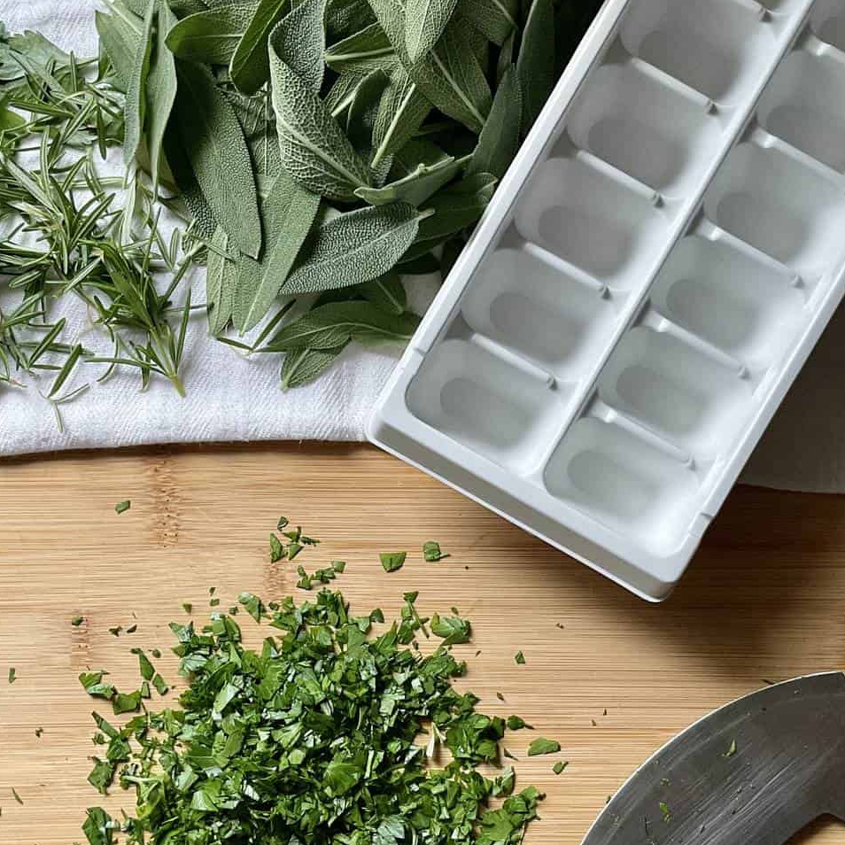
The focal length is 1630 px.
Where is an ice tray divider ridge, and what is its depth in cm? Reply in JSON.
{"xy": [695, 341], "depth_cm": 53.8}
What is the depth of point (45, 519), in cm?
59.2
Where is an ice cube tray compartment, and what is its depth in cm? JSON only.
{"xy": [645, 126], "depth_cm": 54.8}
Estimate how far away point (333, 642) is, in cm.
58.3
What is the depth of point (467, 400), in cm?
54.9
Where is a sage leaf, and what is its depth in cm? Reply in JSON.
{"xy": [310, 115], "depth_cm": 52.6}
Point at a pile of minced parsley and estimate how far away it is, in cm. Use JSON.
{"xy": [313, 765], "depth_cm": 56.2}
